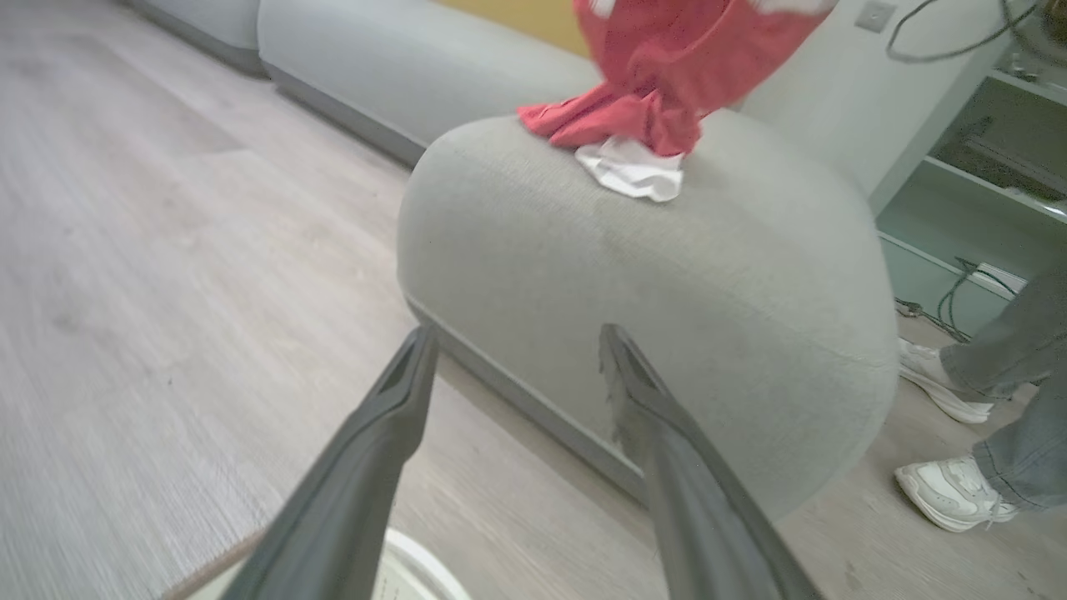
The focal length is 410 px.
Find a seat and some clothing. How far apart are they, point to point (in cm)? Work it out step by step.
Seat: at (633, 282), depth ≈ 39.4 cm
Clothing: at (658, 92), depth ≈ 42.6 cm
Gap in the image plane ≈ 20.6 cm
Depth gap = 42.6 - 39.4 = 3.2 cm
Straight-line distance = √(gap in the image plane² + depth gap²) = √(20.6² + 3.2²) = 20.8 cm
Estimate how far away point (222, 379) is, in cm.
54.4
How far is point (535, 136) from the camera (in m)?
0.50
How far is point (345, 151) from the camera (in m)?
1.19
